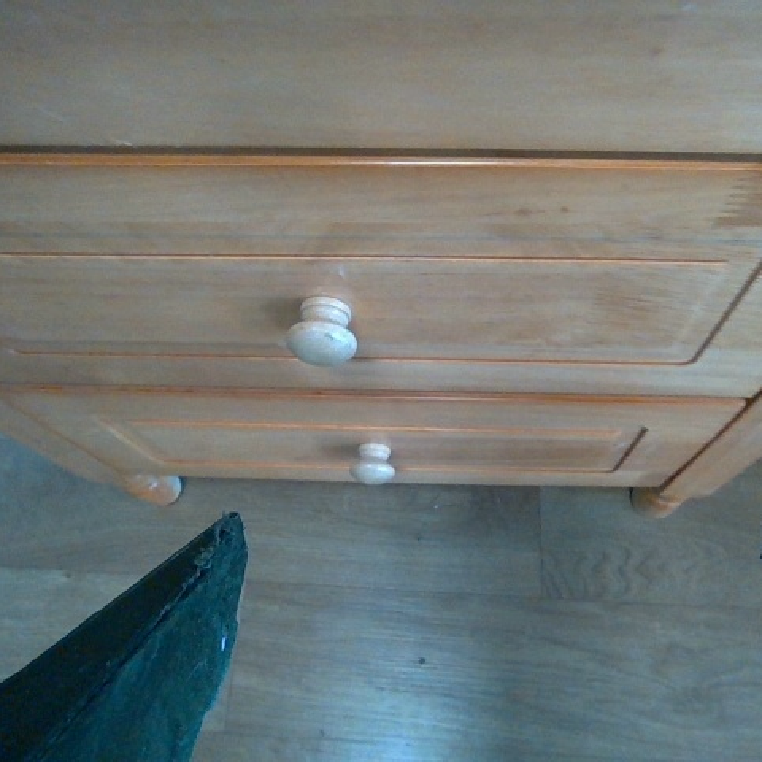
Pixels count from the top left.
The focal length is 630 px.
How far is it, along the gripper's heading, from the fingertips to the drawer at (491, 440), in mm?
213 mm forward.
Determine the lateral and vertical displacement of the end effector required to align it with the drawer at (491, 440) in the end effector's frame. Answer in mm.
17 mm right, then 130 mm down.
